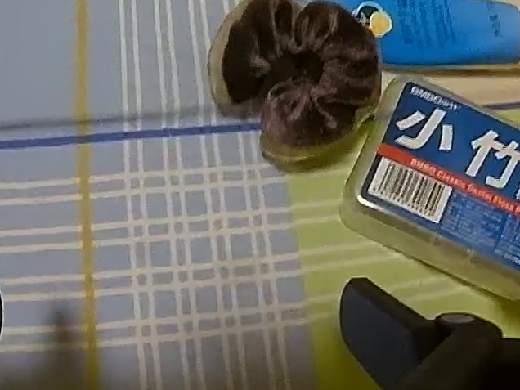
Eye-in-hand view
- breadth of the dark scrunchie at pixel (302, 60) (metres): 0.06
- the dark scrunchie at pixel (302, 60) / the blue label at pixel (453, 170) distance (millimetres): 65
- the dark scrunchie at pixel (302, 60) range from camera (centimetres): 21
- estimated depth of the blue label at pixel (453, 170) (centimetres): 19
